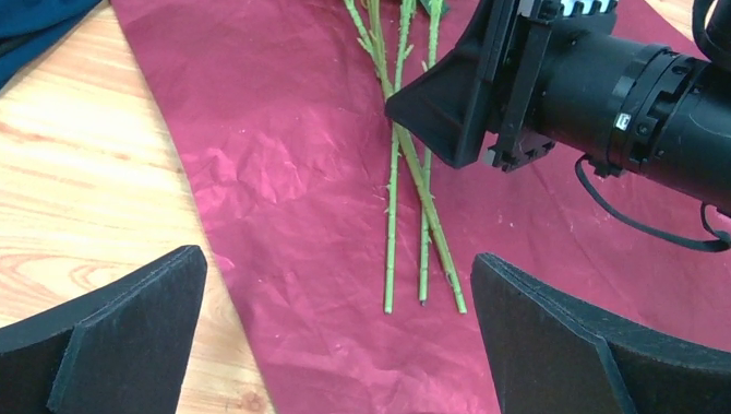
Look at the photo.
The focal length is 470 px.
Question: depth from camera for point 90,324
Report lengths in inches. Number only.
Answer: 3.2

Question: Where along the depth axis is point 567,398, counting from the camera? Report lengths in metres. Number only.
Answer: 0.089

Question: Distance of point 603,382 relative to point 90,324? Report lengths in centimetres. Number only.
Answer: 8.8

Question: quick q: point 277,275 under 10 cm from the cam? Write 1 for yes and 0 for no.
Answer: 0

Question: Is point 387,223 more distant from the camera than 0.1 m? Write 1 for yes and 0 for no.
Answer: 1

